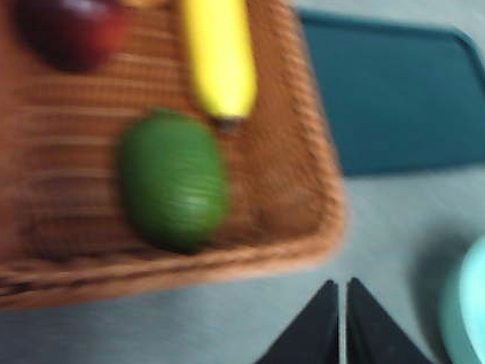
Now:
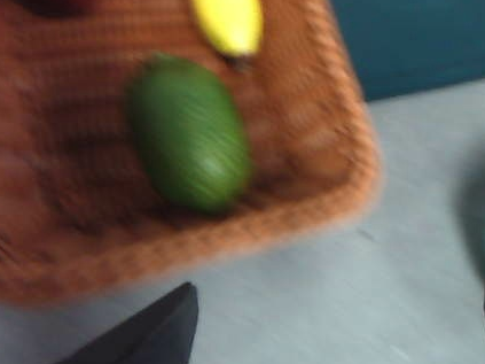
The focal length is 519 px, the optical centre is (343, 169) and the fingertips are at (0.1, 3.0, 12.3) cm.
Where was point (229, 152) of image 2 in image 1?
[210, 193]
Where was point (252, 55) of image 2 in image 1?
[241, 119]
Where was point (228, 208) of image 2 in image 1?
[200, 249]
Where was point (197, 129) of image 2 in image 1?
[184, 168]
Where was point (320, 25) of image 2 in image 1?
[305, 100]
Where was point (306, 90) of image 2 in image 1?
[285, 153]
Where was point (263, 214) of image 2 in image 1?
[233, 252]
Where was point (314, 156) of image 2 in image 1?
[286, 212]
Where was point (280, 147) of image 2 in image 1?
[254, 206]
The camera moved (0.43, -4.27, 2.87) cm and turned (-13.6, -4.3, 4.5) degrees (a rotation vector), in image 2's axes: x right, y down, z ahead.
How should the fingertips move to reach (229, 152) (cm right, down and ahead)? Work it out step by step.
In image 1: (210, 193)
Lens distortion: small
Without the rotation = (210, 193) rotated by (13.6, 4.3, -4.5) degrees = (247, 78)
Disparity in y = 78 − 152 = -74 px
Pixels from centre = 78 − 169 = -91 px
Depth = (focal length × move down − pixels from centre × move ahead) / disparity = (519 × (-4.27) − (-91) × 2.87) / (-74) = (-2216.13 − (-261.17)) / (-74) = -1954.96 / (-74) = 26.4 cm
Right of the camera = (x − centre x) × depth / focal length = (229 − 343) × 26.4 / 519 = -5.8 cm
Down from the camera = (y − centre y) × depth / focal length = (152 − 169) × 26.4 / 519 = -0.9 cm
Offset = (right, down, depth) − fingertips = (-5.8, -0.9, 26.4) − (0.1, 3.0, 12.3) = (-5.9, -3.9, 14.1) cm
If I closed now, would that point be between the fingertips? no
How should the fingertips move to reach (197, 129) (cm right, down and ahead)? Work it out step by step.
In image 1: (184, 168)
Lens distortion: small
Without the rotation = (184, 168) rotated by (13.6, 4.3, -4.5) degrees = (218, 55)
Disparity in y = 55 − 129 = -74 px
Pixels from centre = 55 − 169 = -114 px
Depth = (focal length × move down − pixels from centre × move ahead) / disparity = (519 × (-4.27) − (-114) × 2.87) / (-74) = (-2216.13 − (-327.18)) / (-74) = -1888.95 / (-74) = 25.5 cm
Right of the camera = (x − centre x) × depth / focal length = (197 − 343) × 25.5 / 519 = -7.2 cm
Down from the camera = (y − centre y) × depth / focal length = (129 − 169) × 25.5 / 519 = -2.0 cm
Offset = (right, down, depth) − fingertips = (-7.2, -2.0, 25.5) − (0.1, 3.0, 12.3) = (-7.3, -5.0, 13.2) cm
If I closed now, would that point be between the fingertips? no
